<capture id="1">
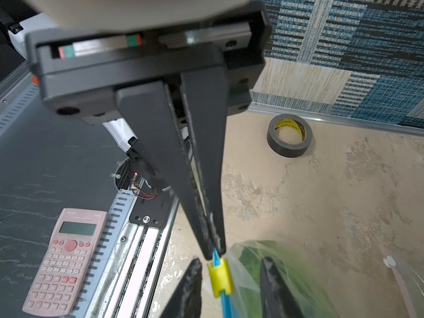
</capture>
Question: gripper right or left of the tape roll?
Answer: left

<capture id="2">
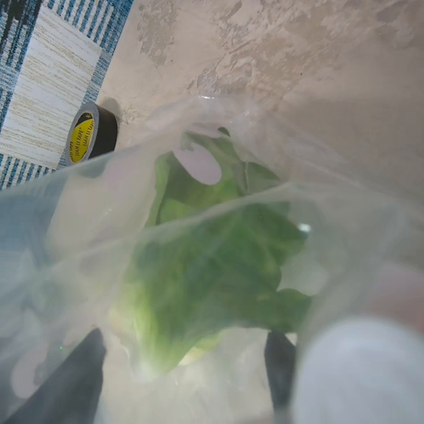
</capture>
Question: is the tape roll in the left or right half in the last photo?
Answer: left

